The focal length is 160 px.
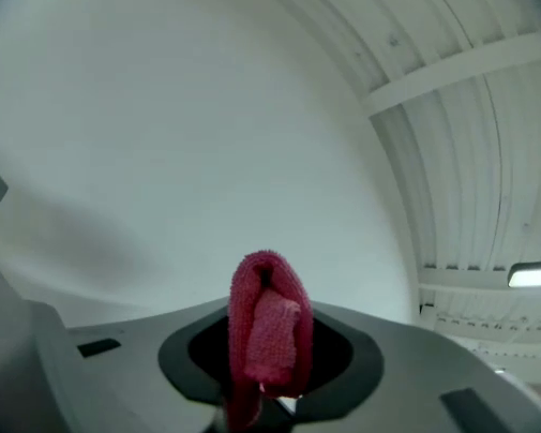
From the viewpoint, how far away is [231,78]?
299 millimetres

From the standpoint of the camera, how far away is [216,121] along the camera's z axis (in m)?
0.28

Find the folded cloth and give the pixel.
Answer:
(268,336)

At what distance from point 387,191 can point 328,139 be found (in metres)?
0.53

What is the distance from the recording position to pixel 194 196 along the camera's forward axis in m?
0.25

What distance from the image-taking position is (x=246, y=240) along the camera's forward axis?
0.29 metres

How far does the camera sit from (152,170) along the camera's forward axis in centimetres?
21.4

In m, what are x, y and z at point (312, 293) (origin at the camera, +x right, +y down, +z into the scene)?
(0.106, 0.195, 0.383)

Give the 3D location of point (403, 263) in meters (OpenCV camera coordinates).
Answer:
(0.907, 0.318, 0.906)

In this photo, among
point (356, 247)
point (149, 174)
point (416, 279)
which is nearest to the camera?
point (149, 174)

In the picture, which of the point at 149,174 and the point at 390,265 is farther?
the point at 390,265

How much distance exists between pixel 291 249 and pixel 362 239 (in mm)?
351

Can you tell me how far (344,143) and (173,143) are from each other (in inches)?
21.29

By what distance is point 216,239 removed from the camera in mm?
264

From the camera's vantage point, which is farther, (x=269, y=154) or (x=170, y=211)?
(x=269, y=154)

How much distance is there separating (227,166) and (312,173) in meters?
0.23

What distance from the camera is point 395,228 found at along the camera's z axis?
2.644 feet

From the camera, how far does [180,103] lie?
239mm
